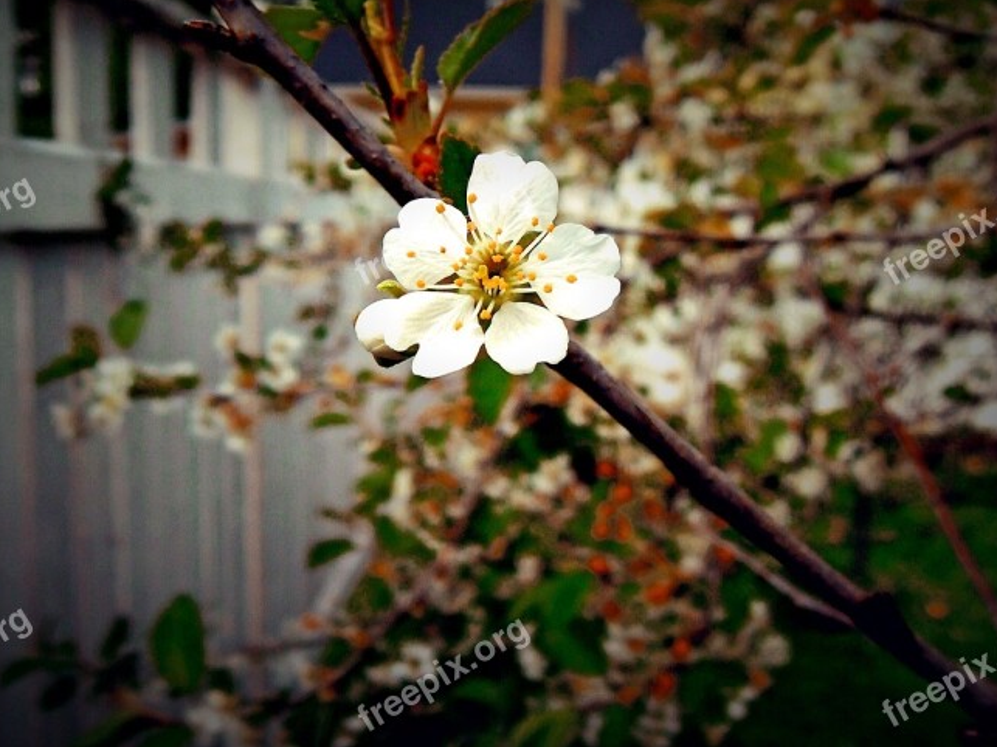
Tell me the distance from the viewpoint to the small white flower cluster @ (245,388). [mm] 431mm
